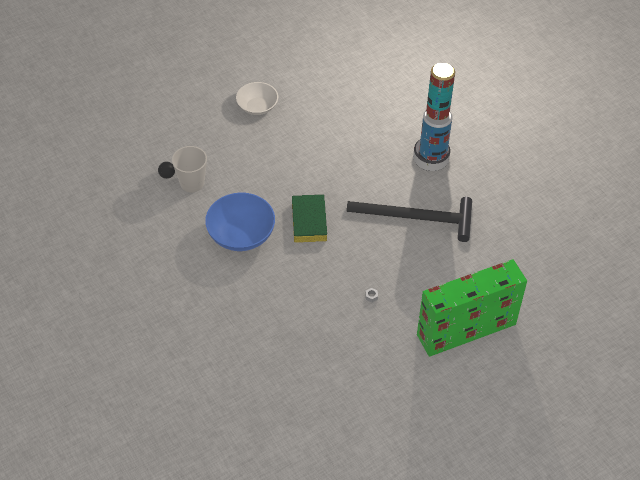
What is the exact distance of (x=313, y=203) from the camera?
267.8 cm

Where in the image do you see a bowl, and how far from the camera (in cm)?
[240,221], 267.7 cm

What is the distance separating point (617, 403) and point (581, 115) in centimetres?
79.5

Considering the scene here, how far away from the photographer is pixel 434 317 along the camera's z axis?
7.729ft

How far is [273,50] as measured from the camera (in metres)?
3.013

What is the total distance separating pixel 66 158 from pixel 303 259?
63.0 centimetres

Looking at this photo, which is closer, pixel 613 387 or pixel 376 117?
pixel 613 387

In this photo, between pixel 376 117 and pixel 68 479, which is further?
pixel 376 117

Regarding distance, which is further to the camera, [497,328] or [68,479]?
[497,328]

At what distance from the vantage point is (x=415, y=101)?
9.550 ft

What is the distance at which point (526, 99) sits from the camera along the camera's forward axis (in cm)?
291.8

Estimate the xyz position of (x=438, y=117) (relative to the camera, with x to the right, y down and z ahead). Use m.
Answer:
(0.264, -0.273, 2.648)

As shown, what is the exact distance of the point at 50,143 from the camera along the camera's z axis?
110.94 inches

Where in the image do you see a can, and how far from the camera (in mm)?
(440, 91), 2583 mm

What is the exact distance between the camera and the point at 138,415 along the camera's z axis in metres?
2.384

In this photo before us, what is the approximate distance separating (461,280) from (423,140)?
44.9 centimetres

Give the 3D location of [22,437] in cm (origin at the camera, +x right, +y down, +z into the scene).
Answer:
(-58.9, 39.1, 235.2)

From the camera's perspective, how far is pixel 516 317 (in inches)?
98.25

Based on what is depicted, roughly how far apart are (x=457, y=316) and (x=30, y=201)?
1.021 metres
